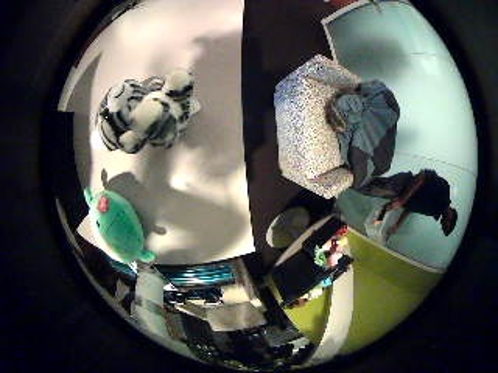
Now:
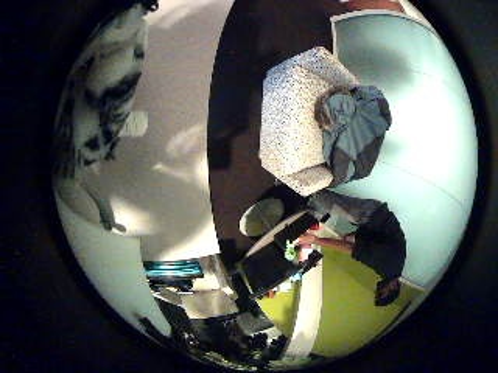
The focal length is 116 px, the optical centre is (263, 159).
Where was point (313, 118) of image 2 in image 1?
[325, 123]
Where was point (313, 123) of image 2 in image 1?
[326, 127]
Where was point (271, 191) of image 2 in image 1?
[294, 200]
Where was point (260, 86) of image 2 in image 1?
[271, 101]
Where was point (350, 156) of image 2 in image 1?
[367, 152]
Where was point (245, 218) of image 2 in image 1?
[271, 230]
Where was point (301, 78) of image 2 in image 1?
[307, 87]
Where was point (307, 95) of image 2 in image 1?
[316, 102]
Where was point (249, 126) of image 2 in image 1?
[267, 140]
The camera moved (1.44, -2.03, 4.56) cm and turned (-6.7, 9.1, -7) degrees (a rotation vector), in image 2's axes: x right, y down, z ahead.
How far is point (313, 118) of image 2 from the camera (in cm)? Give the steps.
Match in image 1: (325, 123)
Lens distortion: too large to triangulate
Estimated depth ~ 67.0 cm
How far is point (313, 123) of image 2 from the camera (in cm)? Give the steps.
Match in image 1: (326, 127)
Lens distortion: too large to triangulate
Estimated depth ~ 68.1 cm
